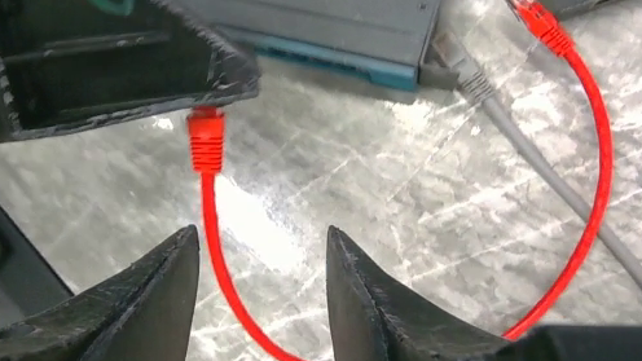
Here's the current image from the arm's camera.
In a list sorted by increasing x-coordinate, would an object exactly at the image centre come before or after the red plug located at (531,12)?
before
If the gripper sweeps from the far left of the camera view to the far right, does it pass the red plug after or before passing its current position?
after
